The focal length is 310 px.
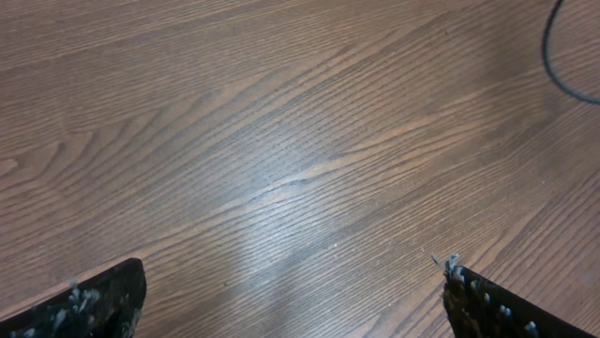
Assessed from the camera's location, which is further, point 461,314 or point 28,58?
point 28,58

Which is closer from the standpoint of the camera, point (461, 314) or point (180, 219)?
point (461, 314)

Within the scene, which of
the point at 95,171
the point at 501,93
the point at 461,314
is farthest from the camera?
the point at 501,93

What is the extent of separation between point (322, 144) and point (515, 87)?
0.293 metres

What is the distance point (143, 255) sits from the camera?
0.903 ft

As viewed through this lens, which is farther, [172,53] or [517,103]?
[517,103]

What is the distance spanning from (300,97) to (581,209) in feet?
1.254

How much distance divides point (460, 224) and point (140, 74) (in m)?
0.388

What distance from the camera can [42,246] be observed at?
262mm

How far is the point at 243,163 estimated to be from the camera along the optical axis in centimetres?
31.5

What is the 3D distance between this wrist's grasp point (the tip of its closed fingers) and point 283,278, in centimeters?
21.1

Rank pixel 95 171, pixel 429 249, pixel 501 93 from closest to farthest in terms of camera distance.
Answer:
pixel 95 171 → pixel 429 249 → pixel 501 93

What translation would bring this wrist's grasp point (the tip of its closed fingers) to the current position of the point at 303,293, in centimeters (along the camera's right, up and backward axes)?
(0.3, -8.6, -19.8)

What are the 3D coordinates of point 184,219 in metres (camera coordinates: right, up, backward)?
(-0.111, -0.047, -0.290)

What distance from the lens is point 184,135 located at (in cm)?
31.1

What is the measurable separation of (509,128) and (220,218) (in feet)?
1.238

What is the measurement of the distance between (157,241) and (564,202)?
47.7 centimetres

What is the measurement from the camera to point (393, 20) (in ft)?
1.323

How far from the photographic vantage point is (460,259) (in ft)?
1.094

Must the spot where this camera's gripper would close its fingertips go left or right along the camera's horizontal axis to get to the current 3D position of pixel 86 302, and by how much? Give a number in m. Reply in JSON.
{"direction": "left", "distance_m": 0.048}

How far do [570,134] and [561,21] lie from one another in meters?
0.194

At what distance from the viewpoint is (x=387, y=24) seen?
400mm

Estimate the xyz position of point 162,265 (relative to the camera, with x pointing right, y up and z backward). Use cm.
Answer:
(-12.6, -8.7, -27.6)

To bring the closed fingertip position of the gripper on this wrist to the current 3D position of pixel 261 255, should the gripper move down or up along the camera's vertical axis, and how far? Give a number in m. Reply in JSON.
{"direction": "down", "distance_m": 0.050}

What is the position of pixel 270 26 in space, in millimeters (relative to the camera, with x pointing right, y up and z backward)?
(-37, 171, -364)

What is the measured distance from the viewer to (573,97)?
1.413 feet

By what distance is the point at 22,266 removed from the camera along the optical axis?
256 mm
